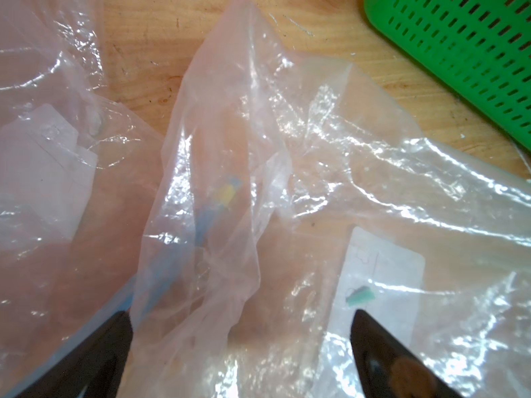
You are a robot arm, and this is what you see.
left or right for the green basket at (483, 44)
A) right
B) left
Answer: A
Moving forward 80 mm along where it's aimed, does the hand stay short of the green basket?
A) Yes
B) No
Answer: A
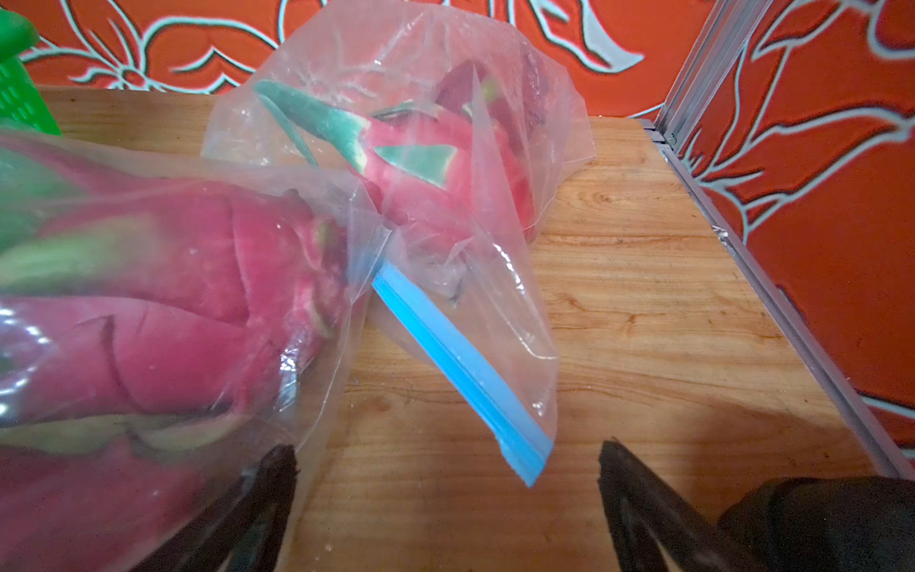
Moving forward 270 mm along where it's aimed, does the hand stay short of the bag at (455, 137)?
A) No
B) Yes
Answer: A
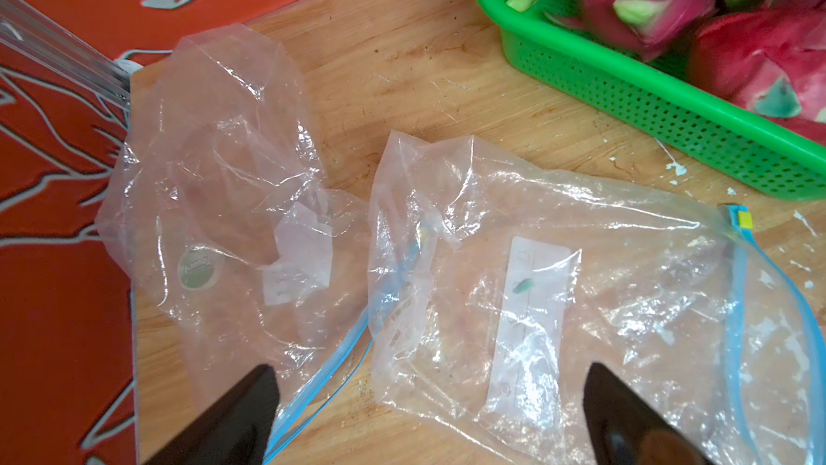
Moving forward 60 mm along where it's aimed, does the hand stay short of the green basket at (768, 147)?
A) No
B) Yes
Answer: B
